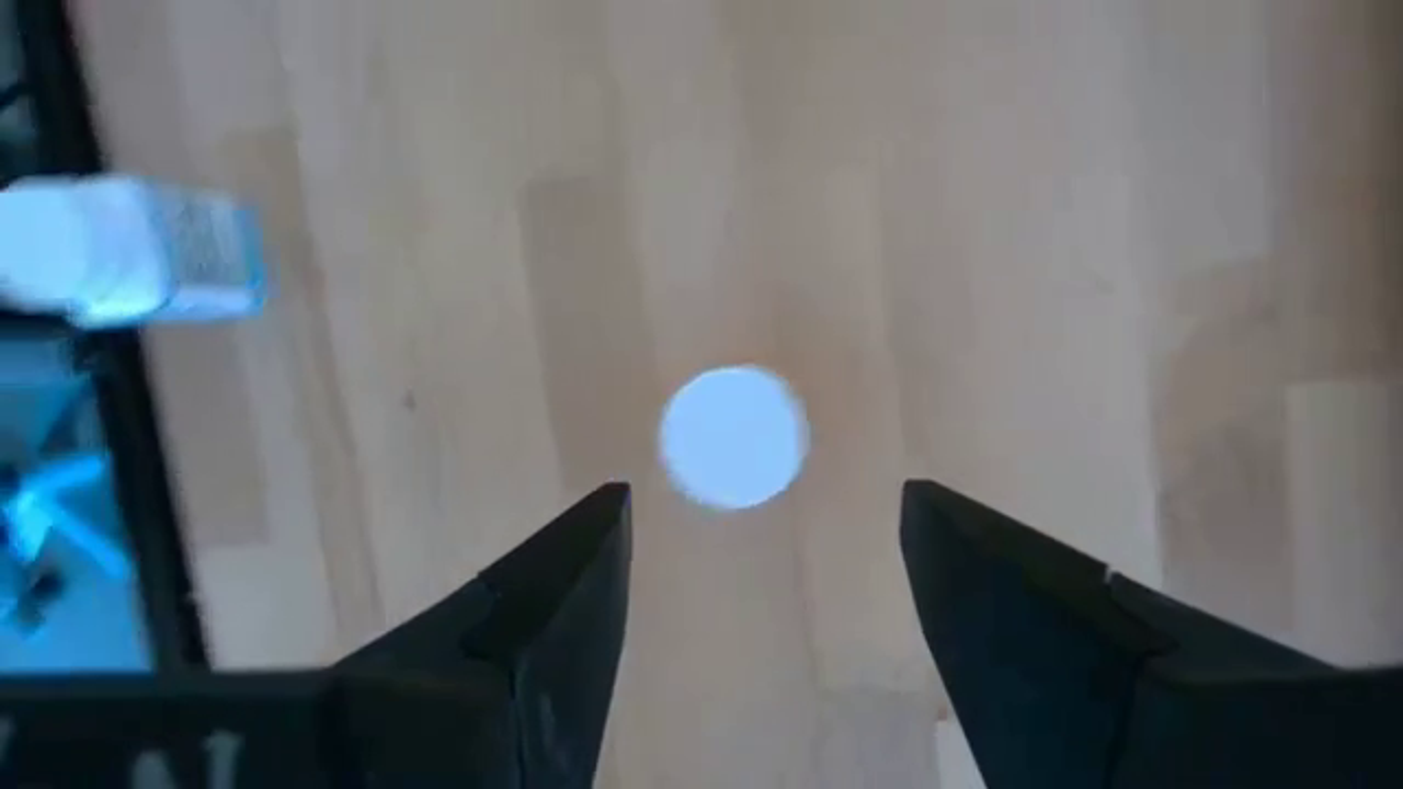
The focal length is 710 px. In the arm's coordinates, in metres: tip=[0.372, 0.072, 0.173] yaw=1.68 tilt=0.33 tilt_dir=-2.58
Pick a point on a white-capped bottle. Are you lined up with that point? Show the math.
White-capped bottle: pixel (735, 439)
Where the gripper would land: (780, 435)
Gap right in the image ≈ -0.012 m
Gap up in the image ≈ -0.002 m
Image right, in the arm's axes = (cos(yaw), sin(yaw)) = (cos(1.68), sin(1.68)) = (-0.109, 0.994)
Image up, in the arm's axes = (-sin(yaw), cos(yaw)) = (-0.994, -0.109)
Move = gap right * image right + gap up * image up = -0.012 * (-0.109, 0.994) + (-0.002) * (-0.994, -0.109) = (0.003, -0.012) m
Target = tip + move = (0.372, 0.072) + (0.003, -0.012) = (0.375, 0.060) m
Distance to move = sqrt(0.003^2 + (-0.012)^2) = 0.012 m
Lined up (within 0.02 m)? 0.012 < 0.02, so yes
